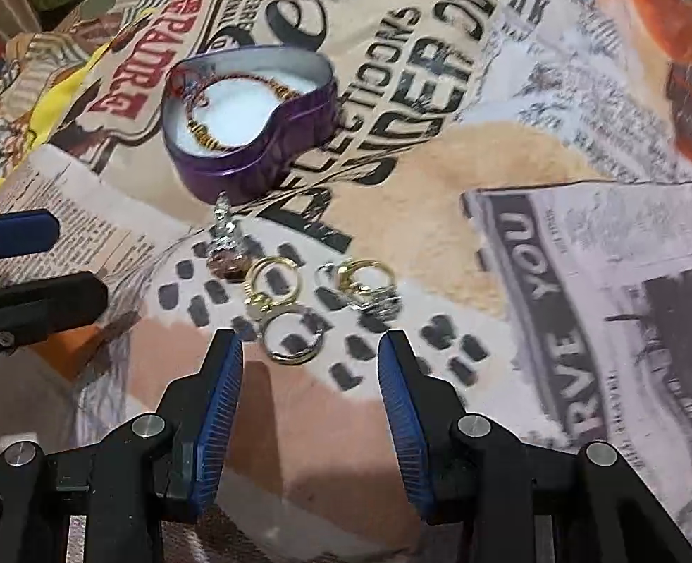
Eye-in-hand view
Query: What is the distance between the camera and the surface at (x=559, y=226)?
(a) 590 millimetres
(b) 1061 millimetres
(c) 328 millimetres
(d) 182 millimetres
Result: d
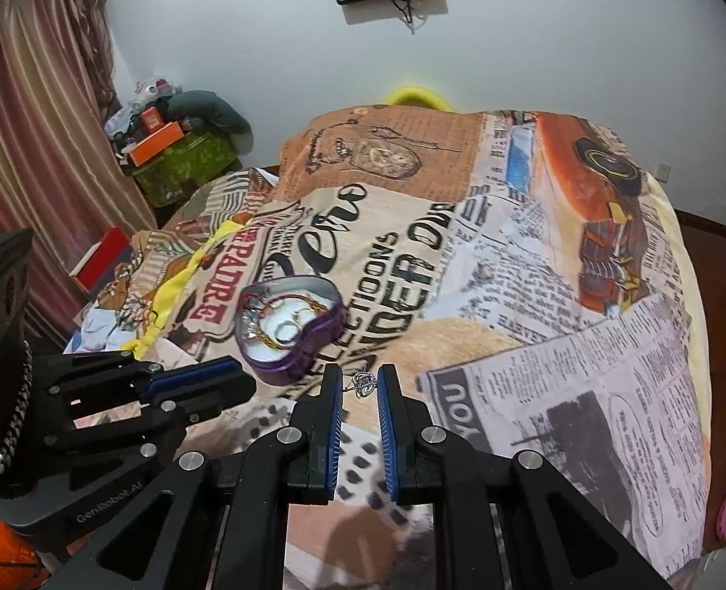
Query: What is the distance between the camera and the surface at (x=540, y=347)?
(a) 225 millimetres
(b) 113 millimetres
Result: a
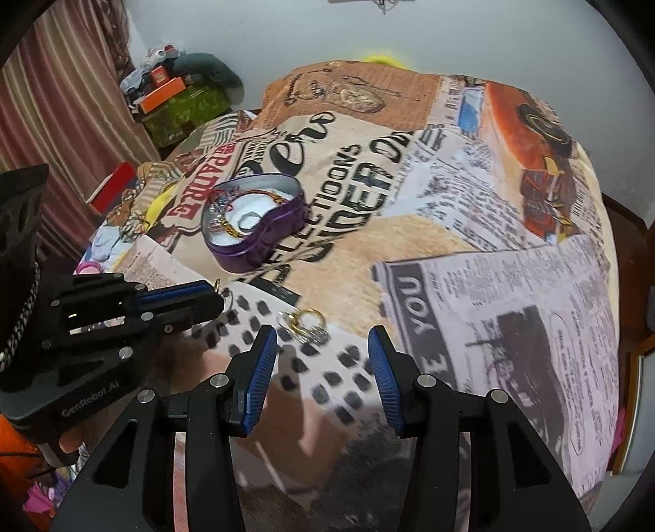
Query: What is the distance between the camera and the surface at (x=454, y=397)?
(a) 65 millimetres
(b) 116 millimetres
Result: a
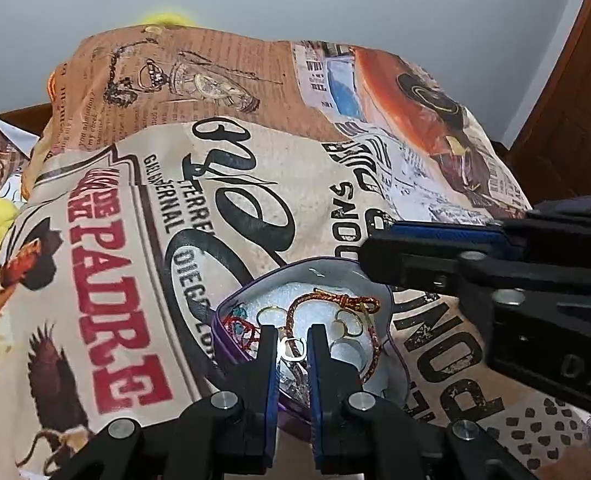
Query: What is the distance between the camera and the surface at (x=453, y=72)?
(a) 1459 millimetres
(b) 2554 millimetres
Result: a
